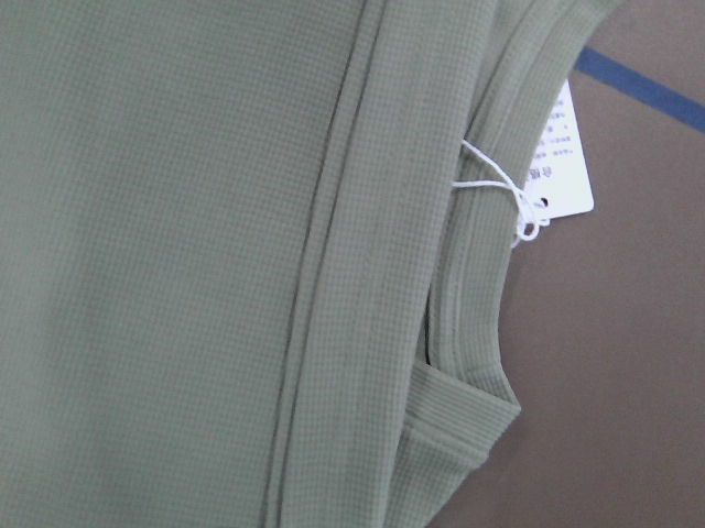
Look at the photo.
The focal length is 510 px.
Between point (639, 391) and point (165, 301), the lens is nearest to point (165, 301).
Measured from the camera, point (430, 31) is 178 millimeters away.
When point (550, 318) and point (42, 451) are compared by distance to the camera, the closer is point (42, 451).
From where the picture was taken, point (394, 222) is about 174 millimeters away.
Point (639, 391) and point (430, 31) sit about 156 millimeters from each other.
Measured from the camera, point (432, 473) is 182 millimeters away.
